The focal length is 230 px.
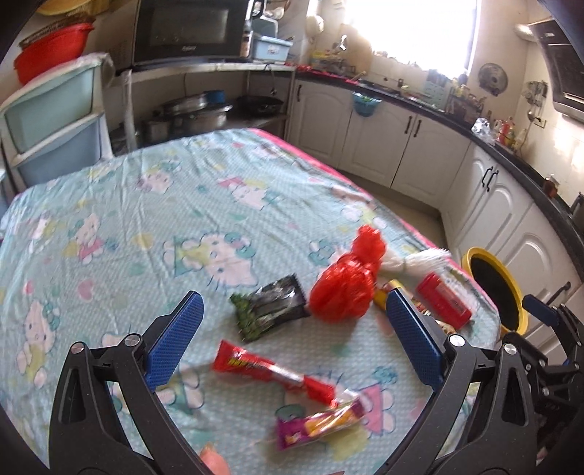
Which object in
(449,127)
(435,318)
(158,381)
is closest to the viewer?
(158,381)

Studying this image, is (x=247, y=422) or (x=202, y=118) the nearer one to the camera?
(x=247, y=422)

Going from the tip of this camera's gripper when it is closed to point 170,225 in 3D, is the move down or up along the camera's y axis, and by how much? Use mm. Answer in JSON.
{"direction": "up", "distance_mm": 44}

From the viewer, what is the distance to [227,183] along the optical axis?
38.9 centimetres

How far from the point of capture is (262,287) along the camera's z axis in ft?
0.75

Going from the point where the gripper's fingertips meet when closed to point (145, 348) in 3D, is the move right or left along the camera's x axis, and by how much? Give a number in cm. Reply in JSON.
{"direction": "left", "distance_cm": 5.4}

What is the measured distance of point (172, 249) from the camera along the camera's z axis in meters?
0.26

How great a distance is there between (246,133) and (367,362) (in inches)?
24.09

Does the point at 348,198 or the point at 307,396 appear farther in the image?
the point at 348,198

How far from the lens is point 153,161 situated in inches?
16.33

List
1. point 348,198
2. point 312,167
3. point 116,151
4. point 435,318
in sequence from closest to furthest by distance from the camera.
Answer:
1. point 435,318
2. point 348,198
3. point 312,167
4. point 116,151

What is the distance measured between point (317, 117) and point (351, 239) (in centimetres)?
133.9

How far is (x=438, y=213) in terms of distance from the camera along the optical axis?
55.34 inches

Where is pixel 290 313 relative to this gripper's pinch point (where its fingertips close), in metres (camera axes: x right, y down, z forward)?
(-0.001, 0.044, 0.080)

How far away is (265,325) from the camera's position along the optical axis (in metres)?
0.20

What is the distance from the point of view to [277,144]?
0.56 m

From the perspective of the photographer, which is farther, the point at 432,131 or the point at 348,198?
the point at 432,131

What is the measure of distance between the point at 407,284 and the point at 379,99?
1.30 meters

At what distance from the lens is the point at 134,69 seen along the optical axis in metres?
0.40

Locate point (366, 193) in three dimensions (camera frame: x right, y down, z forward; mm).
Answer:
(150, -78, 430)

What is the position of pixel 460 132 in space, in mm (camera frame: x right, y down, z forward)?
(1075, -636, 1030)

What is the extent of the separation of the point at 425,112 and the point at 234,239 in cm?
141.7

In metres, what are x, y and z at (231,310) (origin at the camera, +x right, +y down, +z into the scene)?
(-0.063, 0.081, 0.219)

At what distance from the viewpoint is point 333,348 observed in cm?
20.4

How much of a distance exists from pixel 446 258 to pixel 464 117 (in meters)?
1.78

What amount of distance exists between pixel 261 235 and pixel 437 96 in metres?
1.95

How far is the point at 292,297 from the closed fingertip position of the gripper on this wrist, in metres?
0.10
